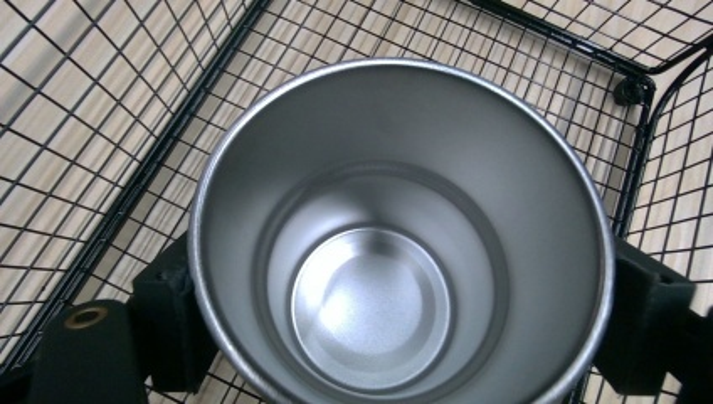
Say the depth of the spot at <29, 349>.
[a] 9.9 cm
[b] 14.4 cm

[b]

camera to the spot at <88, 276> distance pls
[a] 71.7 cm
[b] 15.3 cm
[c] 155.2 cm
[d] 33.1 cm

[b]

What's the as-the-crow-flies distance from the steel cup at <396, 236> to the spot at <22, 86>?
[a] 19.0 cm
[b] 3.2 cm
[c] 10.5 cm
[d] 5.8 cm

[a]

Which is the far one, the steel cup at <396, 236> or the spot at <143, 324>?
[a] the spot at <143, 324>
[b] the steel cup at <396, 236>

[b]

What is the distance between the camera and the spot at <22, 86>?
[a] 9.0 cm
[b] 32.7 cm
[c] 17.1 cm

[c]

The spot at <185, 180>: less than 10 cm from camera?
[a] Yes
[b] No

[b]

